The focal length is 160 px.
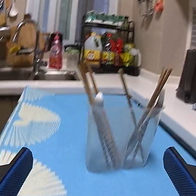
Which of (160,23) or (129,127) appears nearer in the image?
(129,127)

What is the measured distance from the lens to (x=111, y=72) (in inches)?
46.88

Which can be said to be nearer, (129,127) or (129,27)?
(129,127)

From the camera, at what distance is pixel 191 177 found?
7.1 centimetres

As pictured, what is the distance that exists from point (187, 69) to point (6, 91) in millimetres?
827

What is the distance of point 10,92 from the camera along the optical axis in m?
0.691

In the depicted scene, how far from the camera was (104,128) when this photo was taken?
30.3 cm

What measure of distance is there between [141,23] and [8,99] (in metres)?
1.027

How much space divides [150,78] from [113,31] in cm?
51.8

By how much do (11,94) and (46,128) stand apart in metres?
0.350

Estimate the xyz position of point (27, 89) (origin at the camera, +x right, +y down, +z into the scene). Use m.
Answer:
(-0.309, -0.040, 0.673)

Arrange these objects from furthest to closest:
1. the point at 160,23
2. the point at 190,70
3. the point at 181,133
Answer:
the point at 160,23 > the point at 190,70 > the point at 181,133

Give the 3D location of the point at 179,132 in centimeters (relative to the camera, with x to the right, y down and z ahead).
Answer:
(25.5, 10.9, 46.3)

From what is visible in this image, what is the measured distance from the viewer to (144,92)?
767 millimetres

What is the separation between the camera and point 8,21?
105.0 cm

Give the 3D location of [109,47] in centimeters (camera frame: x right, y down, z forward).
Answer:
(8.6, -37.1, 116.4)

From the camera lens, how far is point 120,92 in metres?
0.827

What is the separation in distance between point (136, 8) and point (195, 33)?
539 mm

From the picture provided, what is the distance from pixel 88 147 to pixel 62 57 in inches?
42.20

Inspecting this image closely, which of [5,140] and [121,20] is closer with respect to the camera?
[5,140]

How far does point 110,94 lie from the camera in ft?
2.678

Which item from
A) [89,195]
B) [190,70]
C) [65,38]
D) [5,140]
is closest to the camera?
[89,195]

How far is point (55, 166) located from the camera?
0.331m
